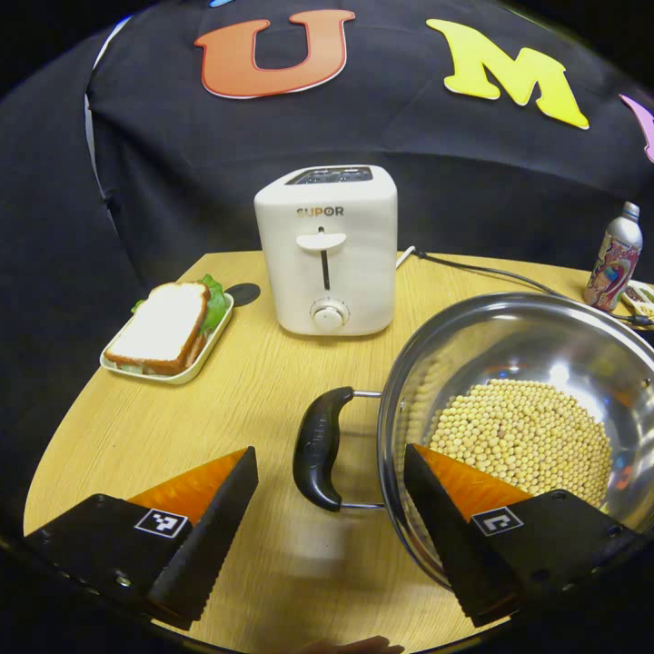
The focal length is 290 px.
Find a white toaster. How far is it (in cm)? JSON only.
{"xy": [327, 207], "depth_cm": 18.9}
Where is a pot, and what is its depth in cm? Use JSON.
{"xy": [533, 337], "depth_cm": 21.2}
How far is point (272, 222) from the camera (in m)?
0.199
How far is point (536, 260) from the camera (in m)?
0.508
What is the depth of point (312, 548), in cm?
13.0
